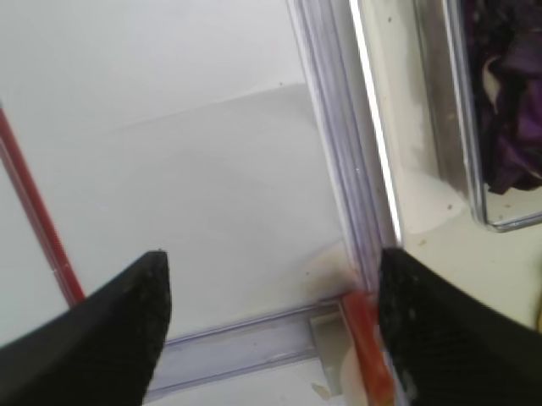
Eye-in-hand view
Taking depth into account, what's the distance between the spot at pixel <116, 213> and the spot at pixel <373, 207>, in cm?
Roughly 14.1 centimeters in a straight line.
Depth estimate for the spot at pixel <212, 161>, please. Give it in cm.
Depth: 22.1 centimeters.
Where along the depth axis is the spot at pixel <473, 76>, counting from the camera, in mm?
It's 183 millimeters away.
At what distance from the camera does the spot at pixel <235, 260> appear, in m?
Somewhere near 0.238 meters.
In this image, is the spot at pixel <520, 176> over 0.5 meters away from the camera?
no
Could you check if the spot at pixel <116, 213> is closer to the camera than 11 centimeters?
no
